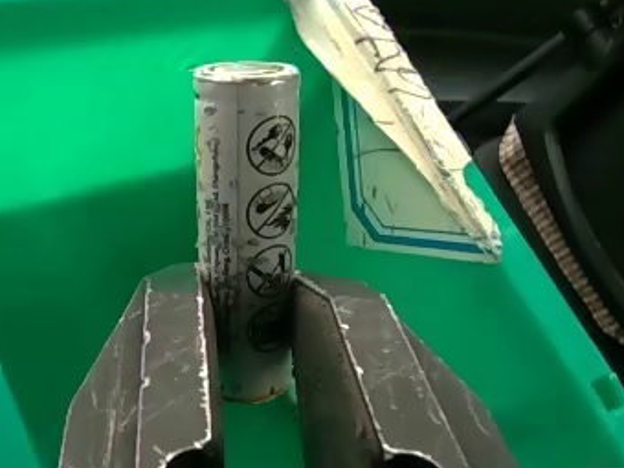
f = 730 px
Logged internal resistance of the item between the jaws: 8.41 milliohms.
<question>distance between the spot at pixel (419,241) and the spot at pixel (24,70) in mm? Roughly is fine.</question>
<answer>101 millimetres</answer>
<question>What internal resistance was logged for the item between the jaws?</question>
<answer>8.41 milliohms</answer>
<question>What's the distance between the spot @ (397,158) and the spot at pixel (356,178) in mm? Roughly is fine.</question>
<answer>12 millimetres</answer>
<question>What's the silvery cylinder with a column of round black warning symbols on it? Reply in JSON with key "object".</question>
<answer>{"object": "battery cell"}</answer>
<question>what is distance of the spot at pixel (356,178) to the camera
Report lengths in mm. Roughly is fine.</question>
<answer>193 millimetres</answer>
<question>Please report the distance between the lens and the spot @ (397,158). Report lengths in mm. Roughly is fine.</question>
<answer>188 millimetres</answer>
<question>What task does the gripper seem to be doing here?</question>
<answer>gripping a battery cell</answer>
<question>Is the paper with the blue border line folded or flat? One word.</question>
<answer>folded</answer>
